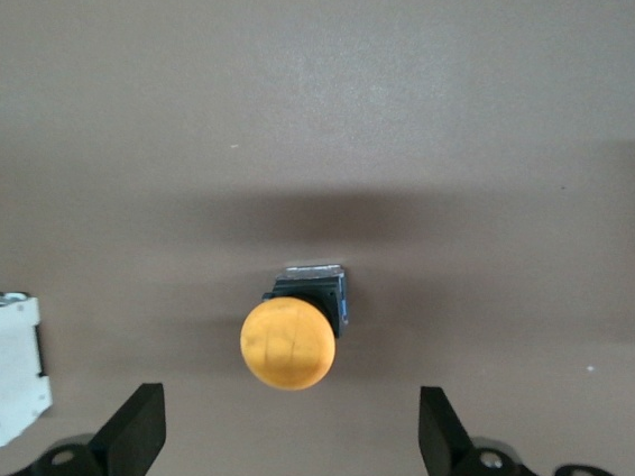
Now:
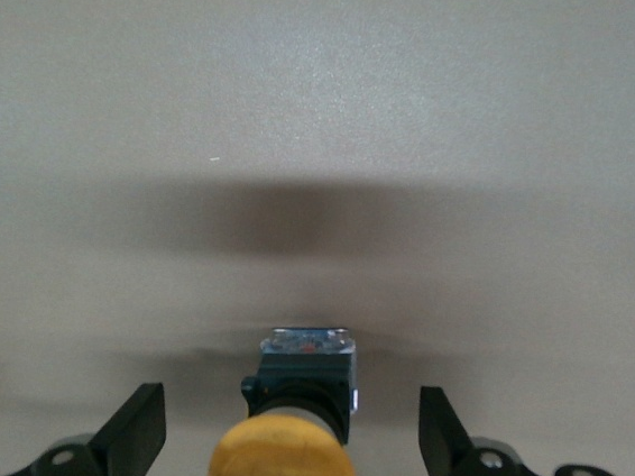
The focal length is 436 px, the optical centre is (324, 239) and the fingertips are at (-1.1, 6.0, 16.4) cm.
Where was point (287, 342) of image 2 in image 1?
[295, 274]
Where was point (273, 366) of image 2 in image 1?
[283, 286]
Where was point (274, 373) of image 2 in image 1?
[284, 289]
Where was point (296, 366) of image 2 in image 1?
[300, 285]
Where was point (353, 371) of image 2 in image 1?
[342, 286]
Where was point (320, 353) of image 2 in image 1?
[317, 277]
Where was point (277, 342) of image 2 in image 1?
[288, 275]
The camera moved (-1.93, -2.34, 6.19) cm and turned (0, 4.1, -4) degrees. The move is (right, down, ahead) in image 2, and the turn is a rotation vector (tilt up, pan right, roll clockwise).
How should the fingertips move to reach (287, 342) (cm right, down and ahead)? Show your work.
Same point in image 1: (295, 274)
Lens distortion: small
With the camera's turn undone = (295, 274) rotated by (0, -4.1, 4) degrees = (261, 271)
Shift in y = 271 − 342 = -71 px
Pixels from centre = 271 − 239 = 32 px
Depth = (focal length × move down − pixels from centre × move ahead) / shift = (436 × (-2.34) − 32 × 6.19) / (-71) = (-1020.24 − 198.08) / (-71) = -1218.32 / (-71) = 17.2 cm
Right of the camera = (x − centre x) × depth / focal length = (287 − 324) × 17.2 / 436 = -1.5 cm
Down from the camera = (y − centre y) × depth / focal length = (342 − 239) × 17.2 / 436 = 4.1 cm
From the fingertips = (right, down, depth) − fingertips = (-1.5, 4.1, 17.2) − (-1.1, 6.0, 16.4) = (-0.4, -1.9, 0.8) cm
Between the fingers? maybe
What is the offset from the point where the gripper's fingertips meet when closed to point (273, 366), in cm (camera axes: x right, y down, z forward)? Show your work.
Same point in image 1: (283, 286)
Lens distortion: small
With the camera's turn undone = (283, 286) rotated by (0, -4.1, 4) degrees = (248, 282)
Shift in y = 282 − 366 = -84 px
Pixels from centre = 282 − 239 = 43 px
Depth = (focal length × move down − pixels from centre × move ahead) / shift = (436 × (-2.34) − 43 × 6.19) / (-84) = (-1020.24 − 266.17) / (-84) = -1286.41 / (-84) = 15.3 cm
Right of the camera = (x − centre x) × depth / focal length = (273 − 324) × 15.3 / 436 = -1.8 cm
Down from the camera = (y − centre y) × depth / focal length = (366 − 239) × 15.3 / 436 = 4.5 cm
From the fingertips = (right, down, depth) − fingertips = (-1.8, 4.5, 15.3) − (-1.1, 6.0, 16.4) = (-0.7, -1.5, -1.1) cm
Between the fingers? maybe
